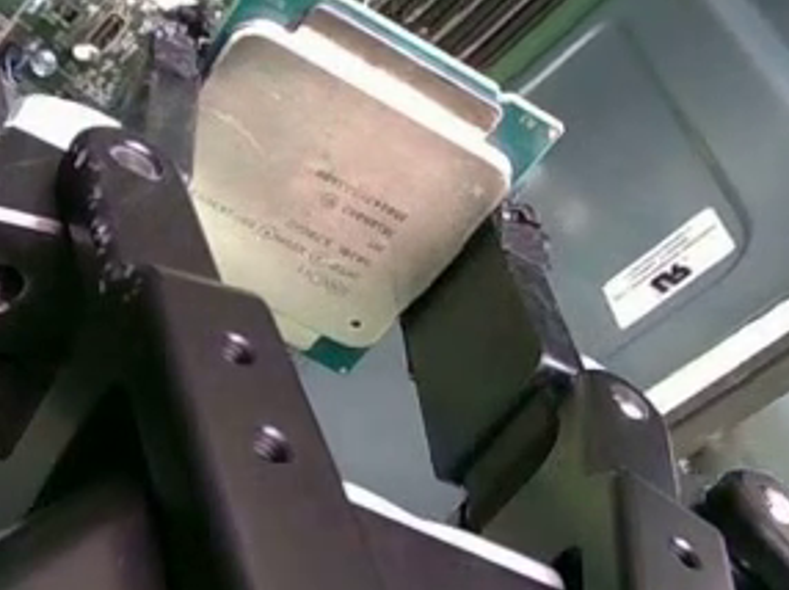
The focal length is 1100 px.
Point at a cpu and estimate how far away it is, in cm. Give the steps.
Position in the image: (337, 161)
Endpoints: (199, 93), (454, 252)
Size in pixels = sqrt((454 - 199)^2 + (252 - 93)^2) = 301 px
Actual size ≈ 4.1 cm
Distance = focal length * actual size / size in pixels = 1100 * 4.1 / 301 = 15.0 cm
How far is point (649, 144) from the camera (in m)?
0.268
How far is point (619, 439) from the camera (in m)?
0.113
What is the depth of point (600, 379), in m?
0.123
